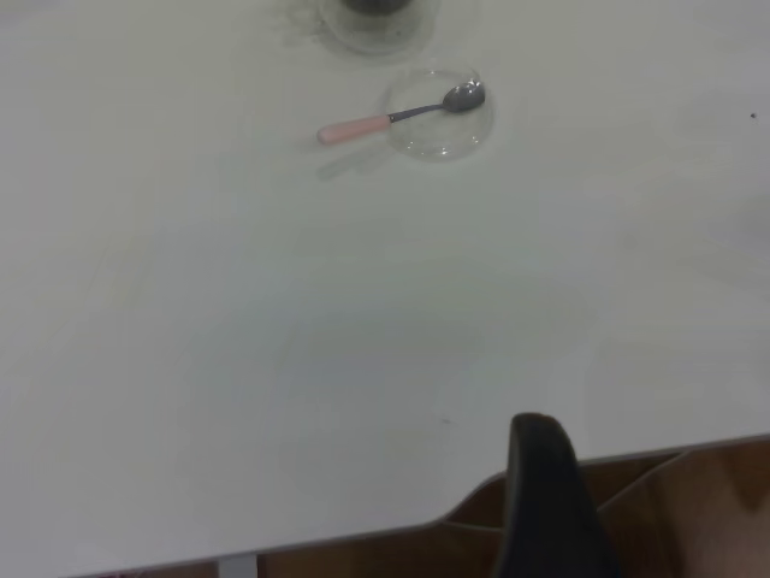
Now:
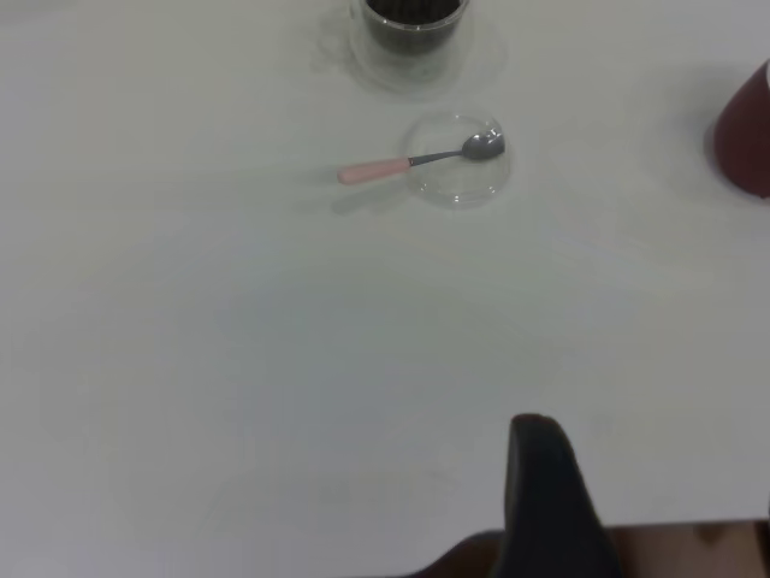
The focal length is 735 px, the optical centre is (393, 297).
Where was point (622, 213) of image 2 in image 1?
[610, 148]
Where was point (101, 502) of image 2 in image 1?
[113, 482]
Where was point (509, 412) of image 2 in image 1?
[514, 354]
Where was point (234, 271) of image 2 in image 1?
[225, 245]
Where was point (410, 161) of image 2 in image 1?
[391, 118]
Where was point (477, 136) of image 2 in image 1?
[457, 88]
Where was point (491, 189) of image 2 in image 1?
[475, 139]
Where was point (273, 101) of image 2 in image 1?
[249, 78]
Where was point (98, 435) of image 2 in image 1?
[103, 417]
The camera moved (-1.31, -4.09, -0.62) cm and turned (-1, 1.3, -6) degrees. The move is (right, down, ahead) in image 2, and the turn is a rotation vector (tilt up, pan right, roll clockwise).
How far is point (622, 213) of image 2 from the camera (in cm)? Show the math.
Same point in image 1: (610, 148)
Lens distortion: small
With the camera's turn undone = (610, 148) rotated by (1, -1.3, 6) degrees = (608, 158)
Shift in y = 158 - 213 = -55 px
Pixels from centre = 158 - 297 = -139 px
Depth = (focal length * move down - pixels from centre * move ahead) / shift = (735 * (-4.09) - (-139) * (-0.62)) / (-55) = (-3006.15 - 86.18) / (-55) = -3092.33 / (-55) = 56.2 cm
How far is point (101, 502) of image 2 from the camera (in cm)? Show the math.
Same point in image 1: (113, 482)
Lens distortion: small
With the camera's turn undone = (113, 482) rotated by (1, -1.3, 6) degrees = (78, 439)
Shift in y = 439 - 502 = -63 px
Pixels from centre = 439 - 297 = 142 px
Depth = (focal length * move down - pixels from centre * move ahead) / shift = (735 * (-4.09) - 142 * (-0.62)) / (-63) = (-3006.15 - (-88.04)) / (-63) = -2918.11 / (-63) = 46.3 cm
